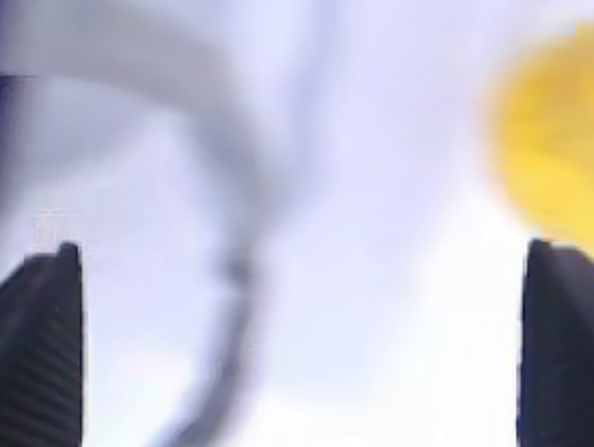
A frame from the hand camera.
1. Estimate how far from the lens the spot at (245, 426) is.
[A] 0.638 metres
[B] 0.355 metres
B
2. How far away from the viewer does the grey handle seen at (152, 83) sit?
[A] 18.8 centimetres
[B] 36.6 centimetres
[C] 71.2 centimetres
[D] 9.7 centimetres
B
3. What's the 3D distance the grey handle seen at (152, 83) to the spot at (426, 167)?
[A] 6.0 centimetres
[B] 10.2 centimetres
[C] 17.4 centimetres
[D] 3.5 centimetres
B
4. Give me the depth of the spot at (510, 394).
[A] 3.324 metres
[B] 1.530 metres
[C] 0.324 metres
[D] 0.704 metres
C
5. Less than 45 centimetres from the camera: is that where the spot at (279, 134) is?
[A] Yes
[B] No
A
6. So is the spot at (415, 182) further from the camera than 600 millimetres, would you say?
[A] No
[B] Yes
A
